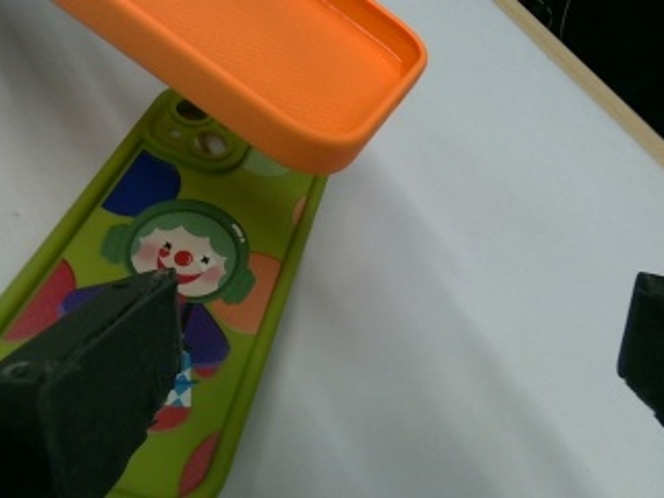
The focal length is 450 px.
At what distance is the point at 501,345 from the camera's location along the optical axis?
0.613 feet

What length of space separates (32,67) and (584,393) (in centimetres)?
26.6

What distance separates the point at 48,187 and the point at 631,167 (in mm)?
339

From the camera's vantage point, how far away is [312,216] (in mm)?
176

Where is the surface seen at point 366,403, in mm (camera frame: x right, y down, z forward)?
(12, 54, 157)

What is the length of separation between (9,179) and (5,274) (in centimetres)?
3.7

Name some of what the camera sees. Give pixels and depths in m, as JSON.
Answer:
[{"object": "green phone case", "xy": [198, 254], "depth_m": 0.155}]

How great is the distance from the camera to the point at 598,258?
0.24 metres

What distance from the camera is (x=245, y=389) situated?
13.6 centimetres

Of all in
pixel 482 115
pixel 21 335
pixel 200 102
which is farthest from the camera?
pixel 482 115

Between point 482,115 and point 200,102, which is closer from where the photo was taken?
point 200,102

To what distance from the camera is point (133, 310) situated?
0.07 metres

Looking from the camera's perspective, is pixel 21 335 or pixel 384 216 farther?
pixel 384 216

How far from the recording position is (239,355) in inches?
5.56

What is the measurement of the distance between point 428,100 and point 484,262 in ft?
0.36

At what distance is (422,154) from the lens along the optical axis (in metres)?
0.24

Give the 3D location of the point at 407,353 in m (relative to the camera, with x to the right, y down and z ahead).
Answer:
(0.029, 0.040, 0.172)

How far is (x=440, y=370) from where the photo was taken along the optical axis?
0.17 m
